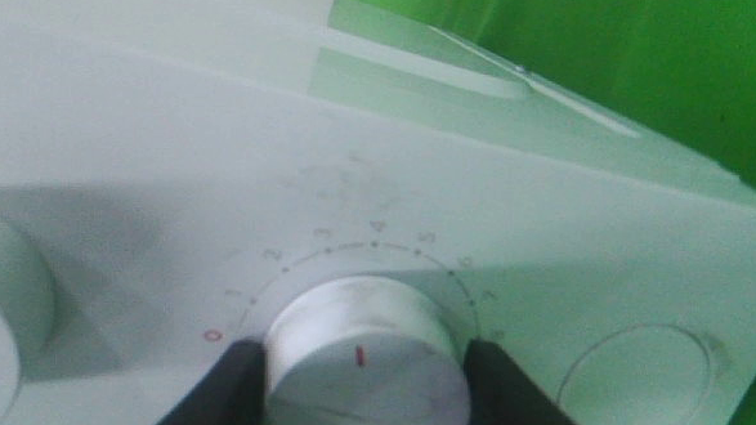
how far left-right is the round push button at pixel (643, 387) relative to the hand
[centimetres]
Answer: right: 5.9
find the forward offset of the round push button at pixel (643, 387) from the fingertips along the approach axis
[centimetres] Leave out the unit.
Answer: 1.3
